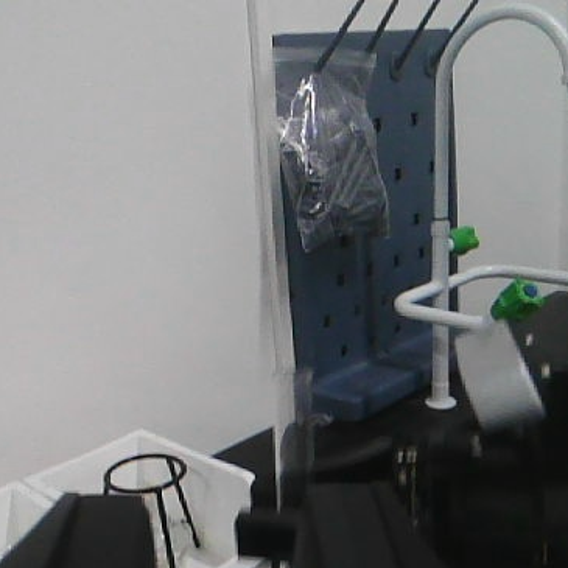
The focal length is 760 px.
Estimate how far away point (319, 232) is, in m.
0.993
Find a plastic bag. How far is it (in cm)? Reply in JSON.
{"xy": [333, 182], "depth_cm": 100.9}
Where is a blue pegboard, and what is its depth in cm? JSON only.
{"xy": [364, 354], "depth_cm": 120.5}
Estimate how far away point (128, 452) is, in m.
0.865
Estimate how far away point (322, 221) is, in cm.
99.2
